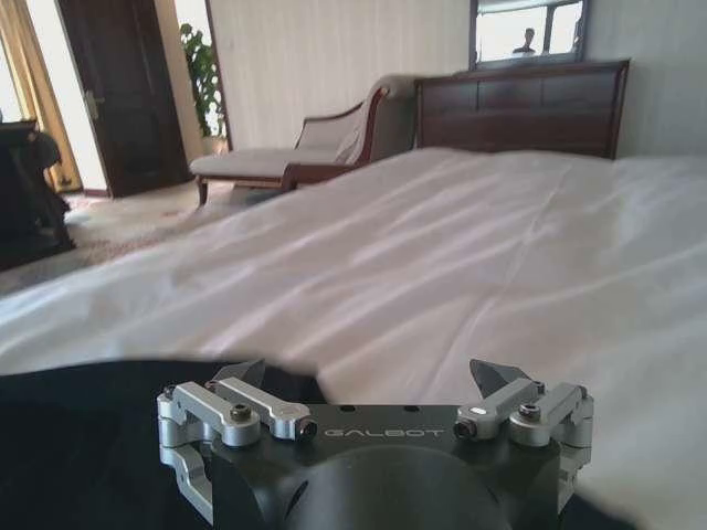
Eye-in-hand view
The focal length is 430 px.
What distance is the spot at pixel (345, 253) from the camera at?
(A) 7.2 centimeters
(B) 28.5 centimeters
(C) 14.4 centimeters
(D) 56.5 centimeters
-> D
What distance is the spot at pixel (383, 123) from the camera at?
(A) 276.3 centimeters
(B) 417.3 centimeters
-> A
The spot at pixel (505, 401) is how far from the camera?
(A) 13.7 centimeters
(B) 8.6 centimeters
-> A
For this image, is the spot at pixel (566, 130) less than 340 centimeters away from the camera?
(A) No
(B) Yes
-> B
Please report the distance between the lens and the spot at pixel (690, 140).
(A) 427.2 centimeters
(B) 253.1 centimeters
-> B
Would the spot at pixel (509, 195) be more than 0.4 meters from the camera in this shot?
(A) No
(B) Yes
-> B
